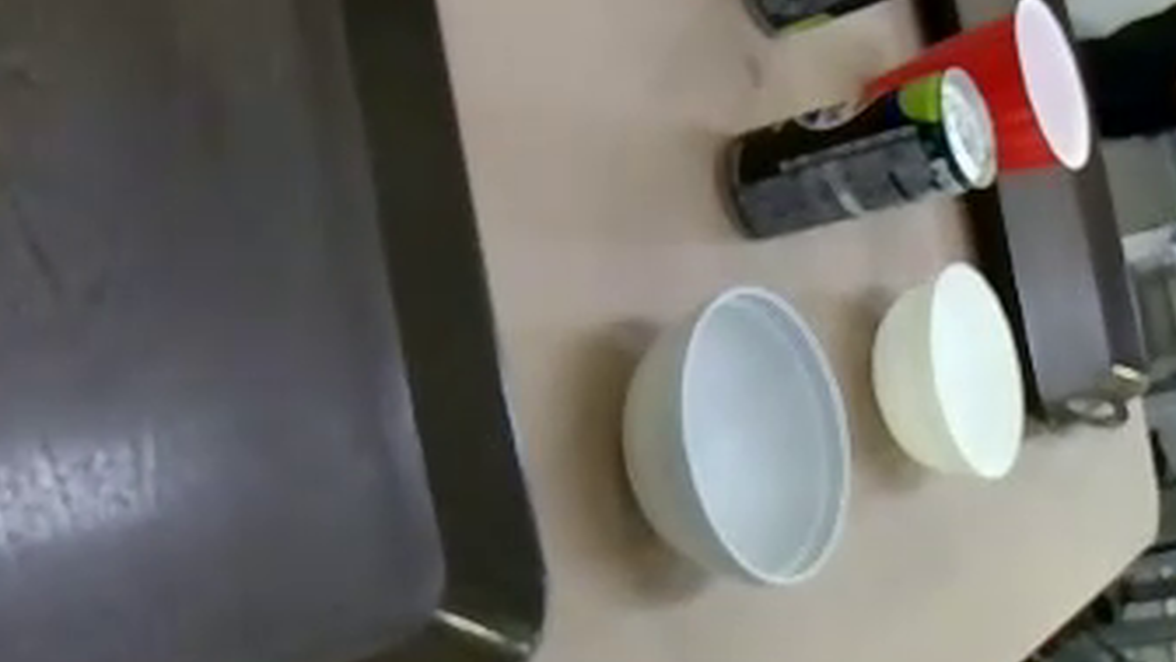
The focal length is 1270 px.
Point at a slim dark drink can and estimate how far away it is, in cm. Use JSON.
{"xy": [915, 141], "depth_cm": 51.3}
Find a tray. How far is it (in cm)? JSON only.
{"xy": [64, 432], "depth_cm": 28.2}
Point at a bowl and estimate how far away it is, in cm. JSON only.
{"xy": [733, 422], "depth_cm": 51.7}
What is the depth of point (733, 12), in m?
0.606
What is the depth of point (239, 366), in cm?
33.2
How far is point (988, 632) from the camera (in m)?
0.739
